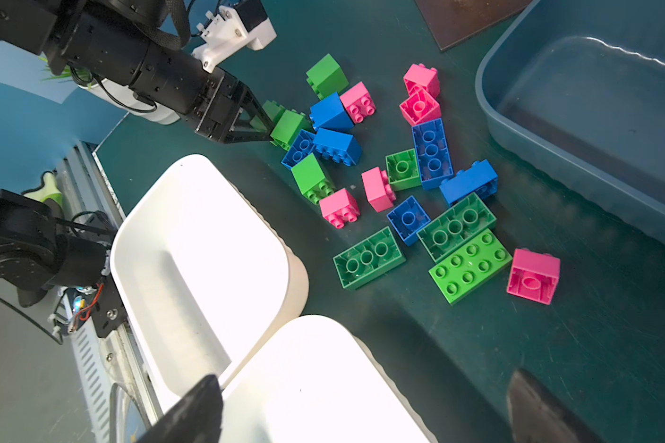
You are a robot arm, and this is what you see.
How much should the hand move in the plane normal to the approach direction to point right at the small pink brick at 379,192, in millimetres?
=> Move the gripper 24 millimetres to the right and 41 millimetres down.
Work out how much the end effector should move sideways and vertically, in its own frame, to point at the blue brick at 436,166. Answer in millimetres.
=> The in-plane displacement from the gripper axis to the blue brick at 436,166 amounts to 81 millimetres to the right and 21 millimetres down.
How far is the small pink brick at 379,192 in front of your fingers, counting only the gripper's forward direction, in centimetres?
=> The small pink brick at 379,192 is 22.5 centimetres ahead.
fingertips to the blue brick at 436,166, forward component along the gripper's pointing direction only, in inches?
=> 9.3 inches forward.
